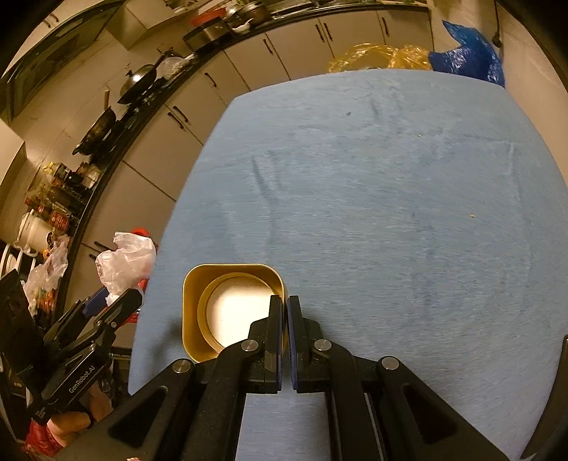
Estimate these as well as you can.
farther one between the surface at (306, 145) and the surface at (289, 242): the surface at (306, 145)
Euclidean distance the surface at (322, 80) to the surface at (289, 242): 0.377 metres
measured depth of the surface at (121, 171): 0.716 metres
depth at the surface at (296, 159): 0.290 metres
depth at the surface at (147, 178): 0.847 metres
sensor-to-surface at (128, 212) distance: 0.778 metres
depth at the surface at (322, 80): 0.363 metres
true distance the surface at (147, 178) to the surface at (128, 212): 0.190 metres
